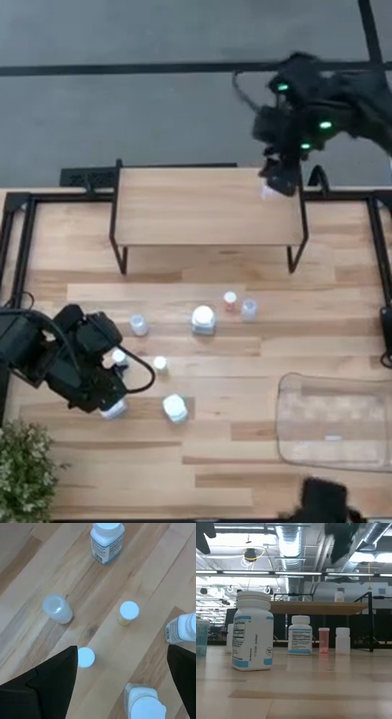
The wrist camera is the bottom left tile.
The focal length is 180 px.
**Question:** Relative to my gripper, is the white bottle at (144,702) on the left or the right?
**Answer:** Right.

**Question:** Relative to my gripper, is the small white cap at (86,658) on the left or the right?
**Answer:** Left.

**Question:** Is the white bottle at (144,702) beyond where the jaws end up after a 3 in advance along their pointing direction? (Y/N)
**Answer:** N

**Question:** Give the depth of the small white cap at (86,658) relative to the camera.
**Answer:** 9 in or so.

